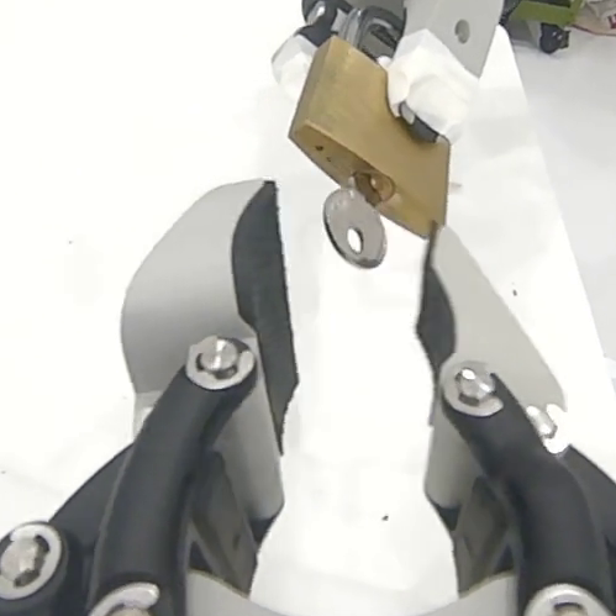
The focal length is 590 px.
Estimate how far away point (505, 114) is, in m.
0.523
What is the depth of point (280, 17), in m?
0.559
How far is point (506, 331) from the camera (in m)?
0.101
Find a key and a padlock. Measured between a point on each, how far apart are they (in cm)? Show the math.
Key: pixel (357, 233), depth ~ 12.7 cm
Padlock: pixel (362, 133), depth ~ 13.6 cm
Gap across the image ~ 2.3 cm
Depth gap = 13.6 - 12.7 = 0.9 cm
Straight-line distance = sqrt(gap across the image**2 + depth gap**2) = sqrt(2.3**2 + 0.9**2) = 2.5 cm
